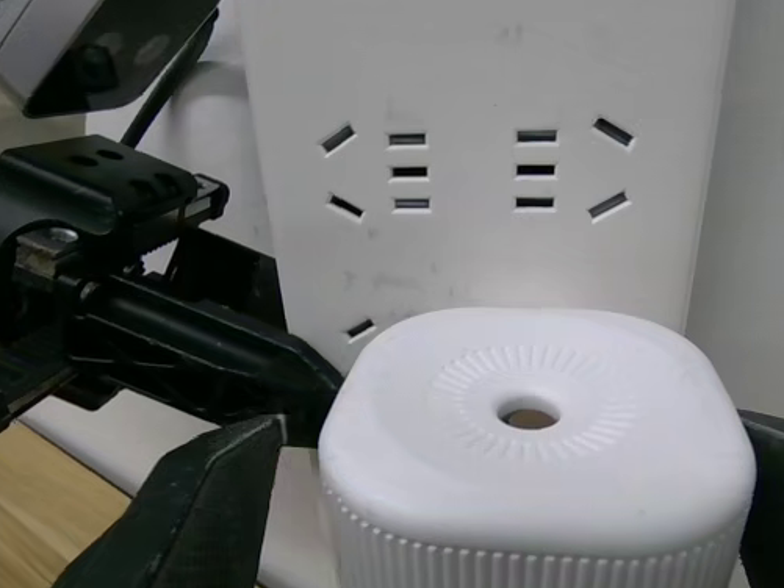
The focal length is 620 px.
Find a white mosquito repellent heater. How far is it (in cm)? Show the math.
Pixel: (534, 494)
Endpoints: (327, 519), (742, 530)
Size in the image = √((742 − 327)² + (530 − 519)²) = 415 px
True size ≈ 5.2 cm
Depth = focal length × true size / size in the image = 620 × 5.2 / 415 = 7.8 cm
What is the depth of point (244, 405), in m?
0.13
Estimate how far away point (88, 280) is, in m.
0.13
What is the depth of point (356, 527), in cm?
7.6
